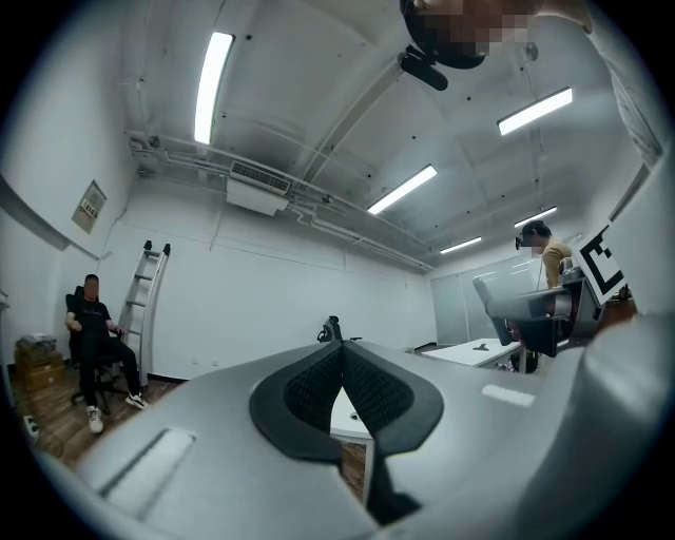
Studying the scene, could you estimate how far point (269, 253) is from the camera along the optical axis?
31.096 feet

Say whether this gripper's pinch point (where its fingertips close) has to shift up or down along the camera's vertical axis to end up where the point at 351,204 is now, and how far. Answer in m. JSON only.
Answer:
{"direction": "up", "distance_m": 4.083}

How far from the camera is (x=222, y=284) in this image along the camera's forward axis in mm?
7413

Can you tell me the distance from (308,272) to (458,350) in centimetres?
935.2

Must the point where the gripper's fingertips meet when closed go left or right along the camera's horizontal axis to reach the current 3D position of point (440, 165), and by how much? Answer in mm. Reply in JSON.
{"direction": "right", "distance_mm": 6368}

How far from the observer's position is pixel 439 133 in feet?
21.549

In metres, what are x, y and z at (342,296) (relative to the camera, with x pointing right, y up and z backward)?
(-0.207, -1.979, -11.867)

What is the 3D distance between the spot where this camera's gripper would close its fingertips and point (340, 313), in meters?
11.679

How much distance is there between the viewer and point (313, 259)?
37.059ft

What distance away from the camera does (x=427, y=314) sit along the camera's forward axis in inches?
729.53

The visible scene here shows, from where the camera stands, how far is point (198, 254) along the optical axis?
22.748 feet

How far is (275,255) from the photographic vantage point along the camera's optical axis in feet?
31.837

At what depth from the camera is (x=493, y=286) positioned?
42.805ft

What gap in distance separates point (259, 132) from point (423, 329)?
22.427 metres

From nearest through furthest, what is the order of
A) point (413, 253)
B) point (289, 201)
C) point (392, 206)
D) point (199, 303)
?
point (199, 303)
point (289, 201)
point (392, 206)
point (413, 253)

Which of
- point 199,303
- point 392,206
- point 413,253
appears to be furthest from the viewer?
point 413,253

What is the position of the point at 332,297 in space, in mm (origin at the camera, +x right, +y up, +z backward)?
(-884, -1977, -11377)

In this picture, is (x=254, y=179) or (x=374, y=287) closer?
(x=254, y=179)

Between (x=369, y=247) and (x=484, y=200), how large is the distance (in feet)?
38.296

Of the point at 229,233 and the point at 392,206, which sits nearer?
the point at 229,233

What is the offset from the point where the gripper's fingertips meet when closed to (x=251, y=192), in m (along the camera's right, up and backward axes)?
(-5.041, 4.275, -7.275)

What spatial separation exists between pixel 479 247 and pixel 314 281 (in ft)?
58.580

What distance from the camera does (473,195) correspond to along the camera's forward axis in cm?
1083.1

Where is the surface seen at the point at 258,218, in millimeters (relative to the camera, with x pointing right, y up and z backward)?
(-5707, 3445, -9565)

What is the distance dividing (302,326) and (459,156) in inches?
592.18

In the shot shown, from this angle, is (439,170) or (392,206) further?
(392,206)

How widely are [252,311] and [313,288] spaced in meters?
4.178
